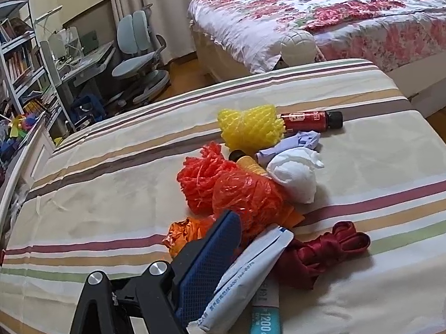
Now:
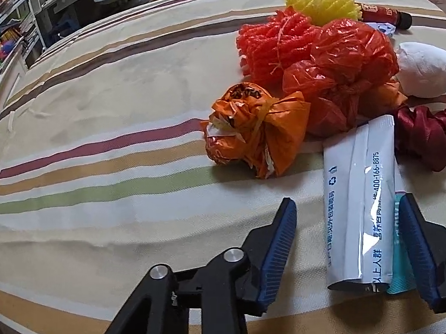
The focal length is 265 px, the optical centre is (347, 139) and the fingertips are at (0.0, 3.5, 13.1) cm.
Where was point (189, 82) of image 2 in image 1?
[156, 201]
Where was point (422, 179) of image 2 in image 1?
[299, 294]
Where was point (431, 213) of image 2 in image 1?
[299, 324]
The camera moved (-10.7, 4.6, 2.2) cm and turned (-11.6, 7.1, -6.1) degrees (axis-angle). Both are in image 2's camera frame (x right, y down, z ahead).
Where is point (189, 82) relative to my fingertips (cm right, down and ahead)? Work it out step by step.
In image 1: (156, 201)
Lens distortion: too large to triangulate
Depth ≈ 18.0 cm
Right of the camera ≈ -12.5 cm
Down from the camera ≈ -4.5 cm
From the fingertips = (right, down, depth) - fingertips = (-12.5, -4.5, 18.0) - (0.0, 3.5, 13.1) = (-12.5, -8.0, 4.9) cm
Between the fingers? no
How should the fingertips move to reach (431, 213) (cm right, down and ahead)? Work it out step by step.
In image 1: (299, 324)
Lens distortion: too large to triangulate
Depth ≈ 13.6 cm
Right of the camera ≈ 4.6 cm
Down from the camera ≈ 4.1 cm
From the fingertips = (right, down, depth) - fingertips = (4.6, 4.1, 13.6) - (0.0, 3.5, 13.1) = (4.6, 0.6, 0.5) cm
Between the fingers? maybe
